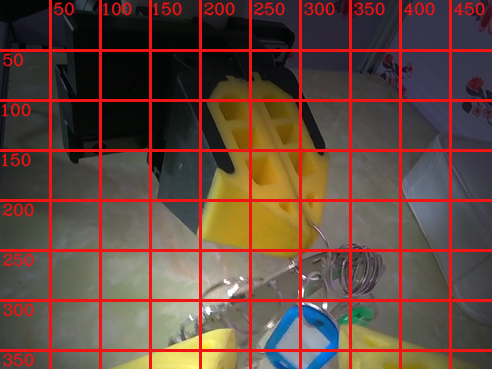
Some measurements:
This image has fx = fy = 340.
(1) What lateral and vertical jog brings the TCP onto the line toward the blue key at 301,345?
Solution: The horizontal and vertical correction to target the blue key at 301,345 is 5 millimetres to the right and 20 millimetres down.
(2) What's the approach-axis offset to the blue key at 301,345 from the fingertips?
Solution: Moving straight along its axis, the tool tip reaches the level of the blue key at 301,345 after 18 millimetres.
